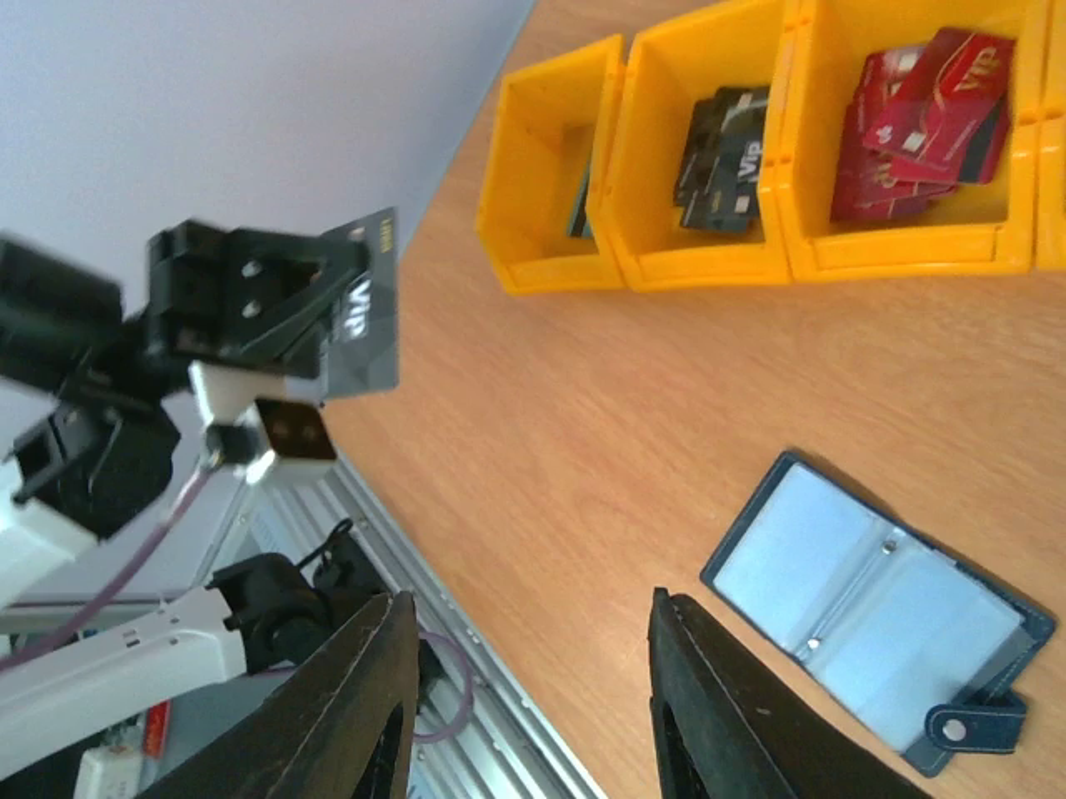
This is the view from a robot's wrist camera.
Measured across, the card holder comes to 4 inches.
The card holder sits 14 inches from the camera.
